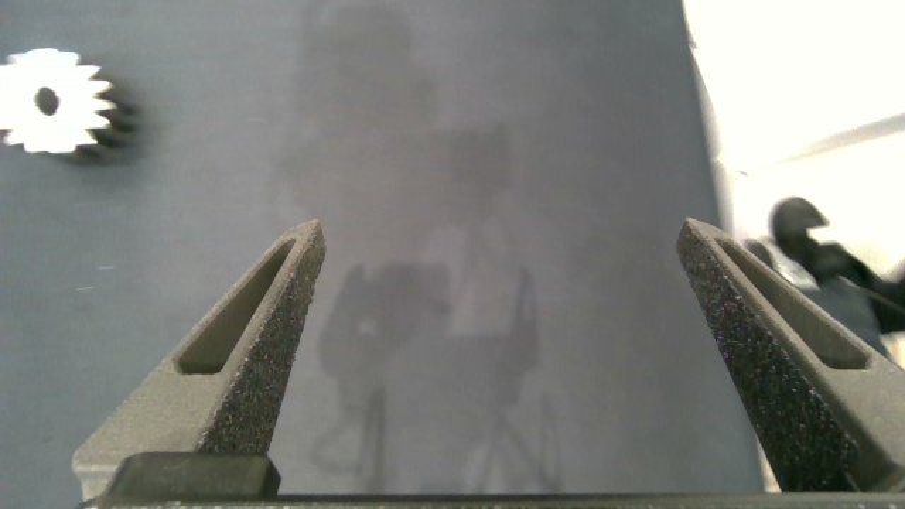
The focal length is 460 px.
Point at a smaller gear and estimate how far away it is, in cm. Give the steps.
Pixel: (54, 110)
Opposite edges: (57, 51), (57, 153)
Apparent size = 153 - 51 = 102 px
Actual size: about 4.9 cm
Distance = focal length * actual size / apparent size = 460 * 4.9 / 102 = 22.1 cm
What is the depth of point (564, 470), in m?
0.289
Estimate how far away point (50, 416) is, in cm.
24.2
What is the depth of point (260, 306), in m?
0.092
